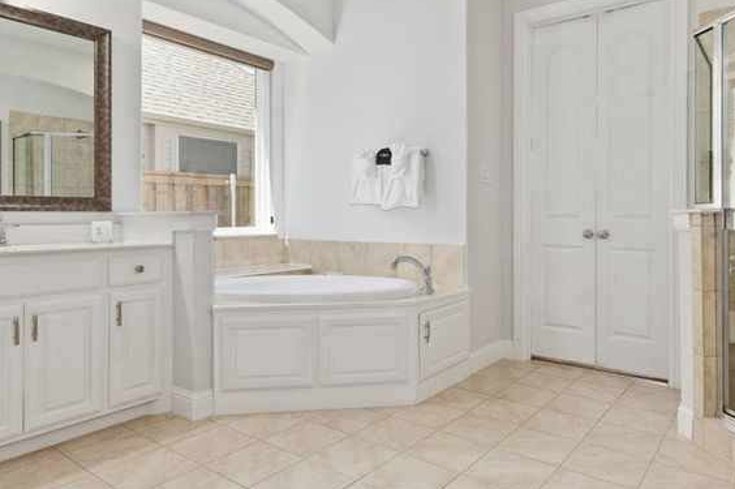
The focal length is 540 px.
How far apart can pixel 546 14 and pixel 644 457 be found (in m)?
2.73

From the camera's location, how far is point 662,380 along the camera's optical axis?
10.6ft

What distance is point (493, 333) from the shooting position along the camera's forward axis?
12.0 feet

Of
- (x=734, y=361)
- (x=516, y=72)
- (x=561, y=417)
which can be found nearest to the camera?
(x=734, y=361)

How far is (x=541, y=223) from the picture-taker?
367 centimetres

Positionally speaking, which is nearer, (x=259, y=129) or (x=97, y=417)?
(x=97, y=417)

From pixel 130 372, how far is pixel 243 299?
2.05ft

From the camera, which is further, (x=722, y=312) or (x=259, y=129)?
(x=259, y=129)

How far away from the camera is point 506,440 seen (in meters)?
2.45

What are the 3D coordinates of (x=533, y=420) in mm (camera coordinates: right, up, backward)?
(827, -866, -2674)

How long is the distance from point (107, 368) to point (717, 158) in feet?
9.72

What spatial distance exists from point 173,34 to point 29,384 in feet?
7.70

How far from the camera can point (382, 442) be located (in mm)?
2445

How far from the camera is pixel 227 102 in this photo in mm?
4130

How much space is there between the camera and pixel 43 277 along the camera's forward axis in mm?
2370

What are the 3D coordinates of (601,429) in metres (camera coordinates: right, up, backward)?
(1.11, -0.87, -2.55)

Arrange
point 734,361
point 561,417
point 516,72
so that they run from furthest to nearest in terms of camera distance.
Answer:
point 516,72 → point 561,417 → point 734,361

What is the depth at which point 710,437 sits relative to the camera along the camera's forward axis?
2.27 meters

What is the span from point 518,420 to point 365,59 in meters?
2.62

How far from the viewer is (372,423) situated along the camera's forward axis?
267 cm

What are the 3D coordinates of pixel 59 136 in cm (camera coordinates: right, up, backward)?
(-156, 56, -281)

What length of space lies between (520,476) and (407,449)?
497 mm

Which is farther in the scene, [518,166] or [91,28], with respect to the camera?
[518,166]
